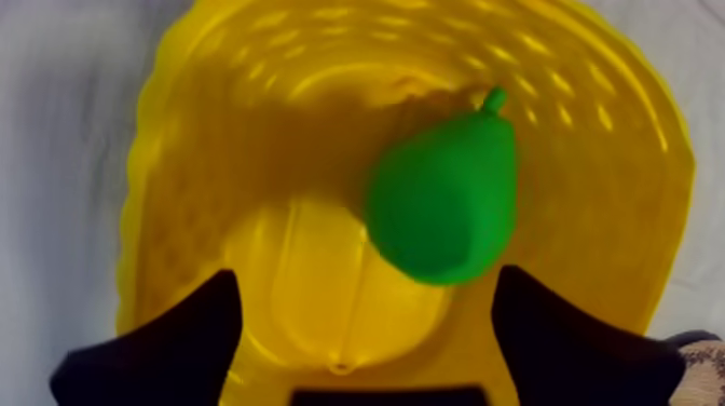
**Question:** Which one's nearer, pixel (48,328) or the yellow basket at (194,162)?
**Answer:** The yellow basket at (194,162).

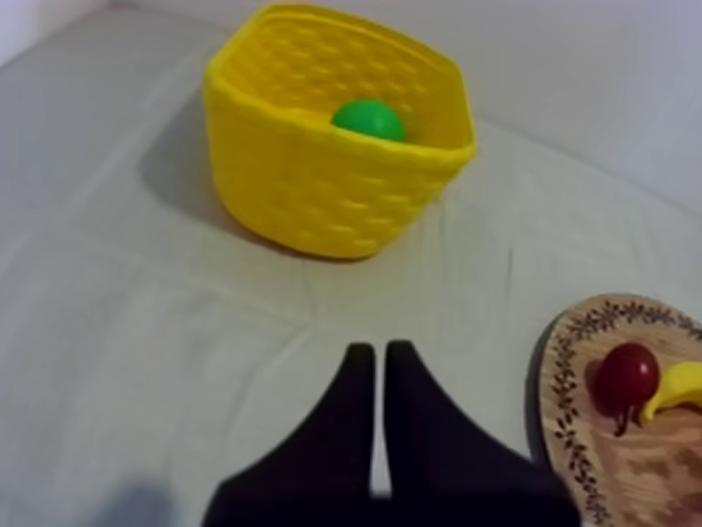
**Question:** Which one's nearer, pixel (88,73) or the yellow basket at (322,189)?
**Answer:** The yellow basket at (322,189).

